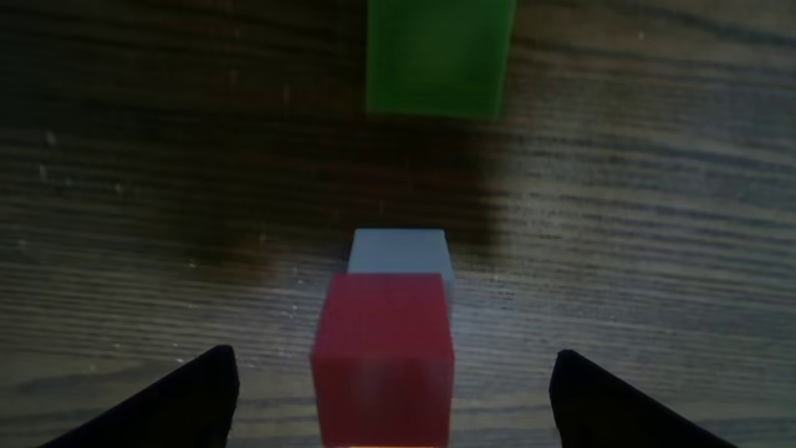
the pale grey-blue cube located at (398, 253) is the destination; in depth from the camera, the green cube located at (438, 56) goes farther
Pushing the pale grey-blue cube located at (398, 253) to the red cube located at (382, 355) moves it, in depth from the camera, closer
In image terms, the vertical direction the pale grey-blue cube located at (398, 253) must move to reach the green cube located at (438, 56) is up.
